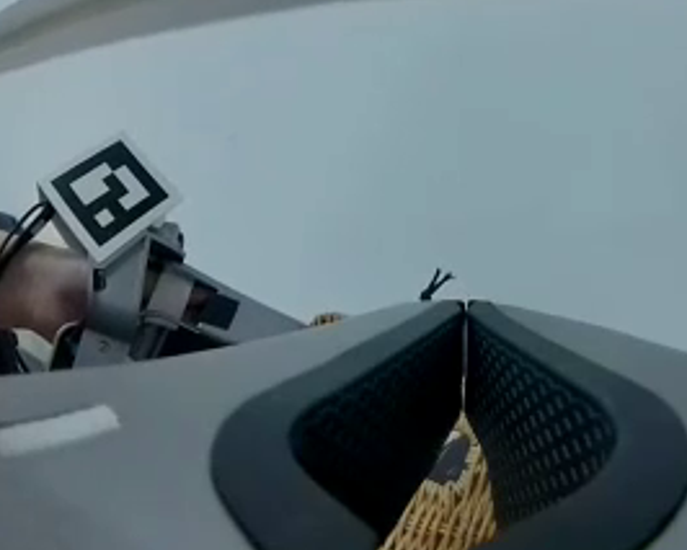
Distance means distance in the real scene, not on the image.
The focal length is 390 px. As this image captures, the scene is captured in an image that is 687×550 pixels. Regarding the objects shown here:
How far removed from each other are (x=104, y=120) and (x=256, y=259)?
62.3cm

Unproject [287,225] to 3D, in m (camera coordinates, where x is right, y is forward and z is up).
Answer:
(-0.112, 0.814, 0.094)

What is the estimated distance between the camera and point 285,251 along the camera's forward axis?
83.4 cm

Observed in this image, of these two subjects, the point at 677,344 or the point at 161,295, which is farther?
the point at 677,344

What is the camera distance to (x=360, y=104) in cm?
67.6

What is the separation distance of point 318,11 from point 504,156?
0.467m

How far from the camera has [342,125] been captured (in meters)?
0.703

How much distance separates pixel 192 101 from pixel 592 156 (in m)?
0.854

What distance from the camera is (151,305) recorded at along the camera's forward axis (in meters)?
0.247

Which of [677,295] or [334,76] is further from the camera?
[334,76]

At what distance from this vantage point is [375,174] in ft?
2.301

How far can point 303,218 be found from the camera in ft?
2.604

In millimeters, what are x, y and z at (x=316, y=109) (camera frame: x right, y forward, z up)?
(-64, 718, 307)

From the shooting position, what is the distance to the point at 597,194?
0.543m

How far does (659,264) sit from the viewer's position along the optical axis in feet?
1.745

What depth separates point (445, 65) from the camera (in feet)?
1.924

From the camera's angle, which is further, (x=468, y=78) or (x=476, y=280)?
(x=476, y=280)

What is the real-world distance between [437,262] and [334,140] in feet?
0.973

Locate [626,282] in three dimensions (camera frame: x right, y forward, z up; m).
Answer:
(0.462, 0.566, -0.047)

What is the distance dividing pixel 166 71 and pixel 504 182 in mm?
830

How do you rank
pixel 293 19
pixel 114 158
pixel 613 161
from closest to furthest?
pixel 114 158
pixel 613 161
pixel 293 19

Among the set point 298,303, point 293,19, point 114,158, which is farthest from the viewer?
point 298,303

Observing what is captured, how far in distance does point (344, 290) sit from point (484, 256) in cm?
27.9
